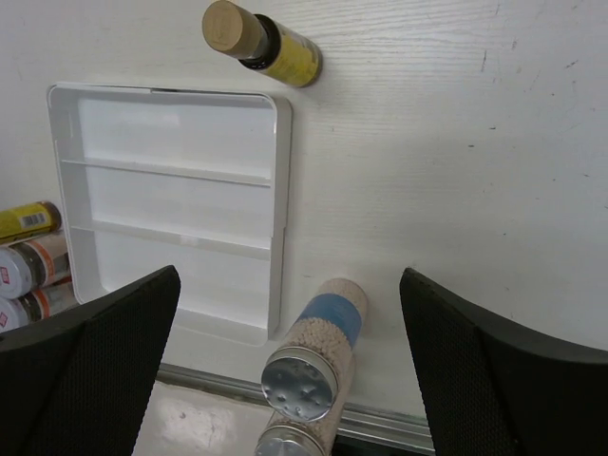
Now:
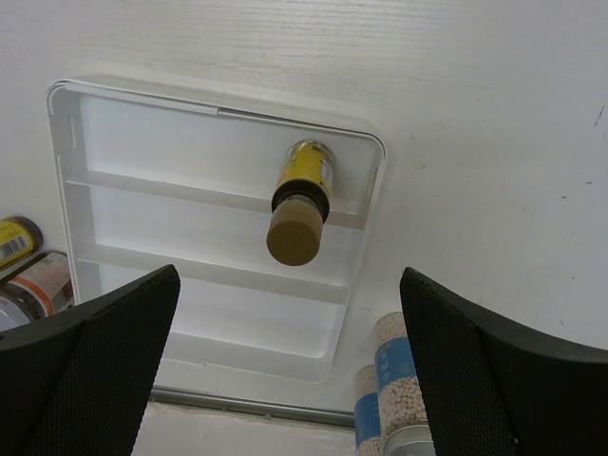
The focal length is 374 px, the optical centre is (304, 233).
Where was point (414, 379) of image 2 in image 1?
[313, 319]
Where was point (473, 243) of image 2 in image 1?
[392, 201]
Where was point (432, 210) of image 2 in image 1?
[347, 169]
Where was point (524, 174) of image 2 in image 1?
[426, 125]
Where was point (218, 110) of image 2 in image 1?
[152, 90]
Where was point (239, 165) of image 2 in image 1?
[186, 142]
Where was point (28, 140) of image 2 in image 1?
[51, 139]
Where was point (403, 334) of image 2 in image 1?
[329, 292]
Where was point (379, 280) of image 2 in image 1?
[312, 244]
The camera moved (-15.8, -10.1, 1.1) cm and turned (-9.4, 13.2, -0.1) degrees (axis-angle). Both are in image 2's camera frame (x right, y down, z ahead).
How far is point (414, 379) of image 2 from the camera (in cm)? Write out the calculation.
In image 1: (313, 319)
Lens distortion: small
Without the rotation = (313, 319) rotated by (9.4, -13.2, 0.1) degrees = (226, 257)
Disparity in x = 226 − 414 = -188 px
Pixels from centre = 226 − 304 = -78 px
Depth = (focal length × move right − pixels from centre × move ahead) / disparity = (374 × (-15.8) − (-78) × 1.1) / (-188) = (-5909.2 − (-85.8)) / (-188) = -5823.4 / (-188) = 31.0 cm
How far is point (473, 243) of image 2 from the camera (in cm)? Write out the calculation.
In image 1: (392, 201)
Lens distortion: small
Without the rotation = (392, 201) rotated by (9.4, -13.2, 0.1) degrees = (305, 139)
Disparity in x = 305 − 473 = -168 px
Pixels from centre = 305 − 304 = 1 px
Depth = (focal length × move right − pixels from centre × move ahead) / disparity = (374 × (-15.8) − 1 × 1.1) / (-168) = (-5909.2 − 1.1) / (-168) = -5910.3 / (-168) = 35.2 cm
